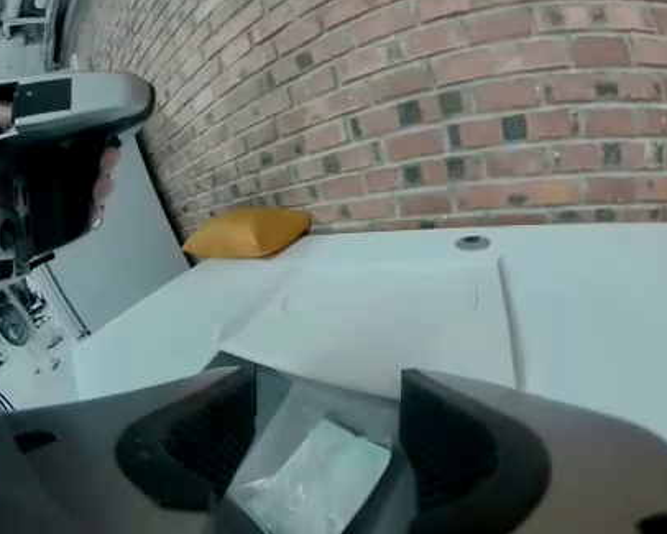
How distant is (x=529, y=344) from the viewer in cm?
20.4

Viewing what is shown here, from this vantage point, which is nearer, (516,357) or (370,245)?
(516,357)

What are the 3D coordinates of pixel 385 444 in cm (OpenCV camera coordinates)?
(3.7, 12.6, 15.6)

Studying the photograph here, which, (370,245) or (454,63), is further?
(370,245)

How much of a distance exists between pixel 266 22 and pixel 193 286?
25.56 inches

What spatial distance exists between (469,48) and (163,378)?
69.0 cm

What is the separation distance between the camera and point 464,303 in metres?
0.175

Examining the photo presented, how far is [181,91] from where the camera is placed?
60.1 centimetres

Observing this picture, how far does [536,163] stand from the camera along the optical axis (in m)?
0.336

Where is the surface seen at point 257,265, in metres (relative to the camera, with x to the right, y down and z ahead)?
(-0.180, -0.003, 0.566)

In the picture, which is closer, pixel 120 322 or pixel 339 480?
pixel 339 480

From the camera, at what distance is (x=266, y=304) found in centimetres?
24.7

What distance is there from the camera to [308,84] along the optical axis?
1.457 ft

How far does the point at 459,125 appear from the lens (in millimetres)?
368

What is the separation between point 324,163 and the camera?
1.744 feet

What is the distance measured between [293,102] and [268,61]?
0.389ft

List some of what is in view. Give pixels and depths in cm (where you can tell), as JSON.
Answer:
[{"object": "orange cushion", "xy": [252, 234], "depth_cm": 50.2}, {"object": "small clear package", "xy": [308, 487]}]

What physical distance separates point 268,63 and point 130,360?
0.672m
